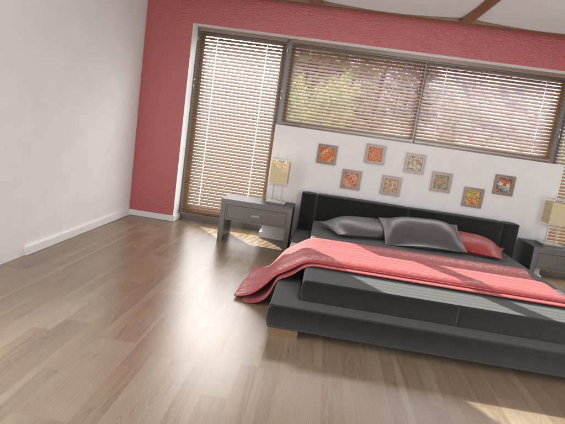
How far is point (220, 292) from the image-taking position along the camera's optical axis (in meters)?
3.38

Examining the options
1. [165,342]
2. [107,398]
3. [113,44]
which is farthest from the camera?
[113,44]

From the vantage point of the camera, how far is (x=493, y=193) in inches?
194

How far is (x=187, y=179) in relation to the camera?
5495 mm

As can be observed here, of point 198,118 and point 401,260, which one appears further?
point 198,118

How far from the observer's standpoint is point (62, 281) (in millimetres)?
3159

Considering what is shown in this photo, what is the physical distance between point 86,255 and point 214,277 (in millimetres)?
1017

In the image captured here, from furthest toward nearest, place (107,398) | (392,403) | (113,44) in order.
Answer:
(113,44), (392,403), (107,398)

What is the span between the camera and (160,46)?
5.12m

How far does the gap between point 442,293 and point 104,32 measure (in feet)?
11.4

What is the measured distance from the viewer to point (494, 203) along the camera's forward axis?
4.95 m

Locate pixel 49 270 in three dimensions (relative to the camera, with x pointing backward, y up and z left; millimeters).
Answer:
(-3325, -399, 1580)

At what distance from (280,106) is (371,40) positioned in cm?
115

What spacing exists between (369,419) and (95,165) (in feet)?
11.2

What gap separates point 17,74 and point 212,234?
7.84 feet

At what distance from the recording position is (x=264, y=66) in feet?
17.1

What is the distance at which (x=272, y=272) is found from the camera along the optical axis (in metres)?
3.32

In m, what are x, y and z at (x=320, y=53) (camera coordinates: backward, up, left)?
(-5.15, 1.66, -0.40)

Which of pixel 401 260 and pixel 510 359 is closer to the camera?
pixel 510 359

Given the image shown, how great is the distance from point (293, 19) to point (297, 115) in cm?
97

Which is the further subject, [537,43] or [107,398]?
[537,43]

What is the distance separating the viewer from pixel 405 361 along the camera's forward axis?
8.90 ft

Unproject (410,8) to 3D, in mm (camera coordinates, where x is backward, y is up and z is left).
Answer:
(-4228, 1757, -1109)
